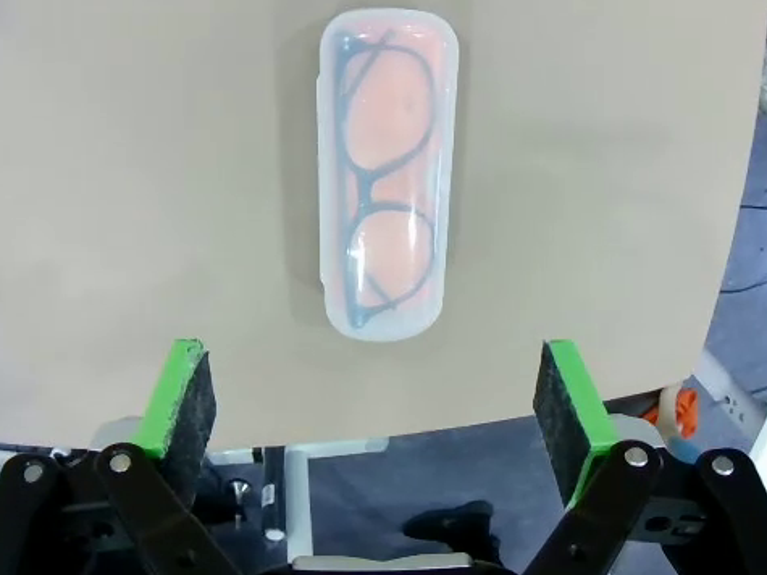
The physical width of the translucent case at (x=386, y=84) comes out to 62 millimetres.
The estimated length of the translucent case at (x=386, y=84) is 159 millimetres.
